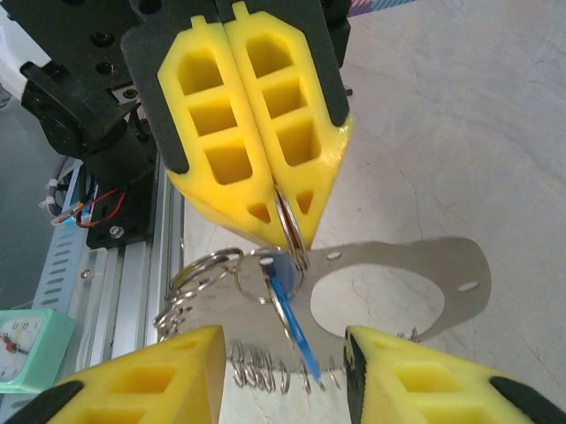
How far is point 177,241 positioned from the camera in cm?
34.9

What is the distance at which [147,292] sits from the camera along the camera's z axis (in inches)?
12.67

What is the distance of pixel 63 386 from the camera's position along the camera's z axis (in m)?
0.062

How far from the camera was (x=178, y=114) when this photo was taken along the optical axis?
0.087 meters

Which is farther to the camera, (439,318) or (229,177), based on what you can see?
(439,318)

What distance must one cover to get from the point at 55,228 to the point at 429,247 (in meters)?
0.390

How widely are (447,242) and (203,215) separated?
261 millimetres

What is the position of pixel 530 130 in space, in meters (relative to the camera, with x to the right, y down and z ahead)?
(0.260, -0.086, 0.355)

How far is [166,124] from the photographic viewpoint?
87 millimetres

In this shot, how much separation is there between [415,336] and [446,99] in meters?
0.286

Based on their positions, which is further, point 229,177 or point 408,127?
point 408,127

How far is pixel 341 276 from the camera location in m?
0.296

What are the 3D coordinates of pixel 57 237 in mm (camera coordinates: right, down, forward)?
(-242, 26, 376)

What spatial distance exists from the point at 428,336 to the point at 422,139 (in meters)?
0.213

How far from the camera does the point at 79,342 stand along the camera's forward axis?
29.7 cm

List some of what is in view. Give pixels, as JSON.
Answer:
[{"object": "small wire ring", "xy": [301, 254]}]

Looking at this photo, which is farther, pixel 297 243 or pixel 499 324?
pixel 499 324

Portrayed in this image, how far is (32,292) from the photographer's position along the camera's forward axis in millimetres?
339
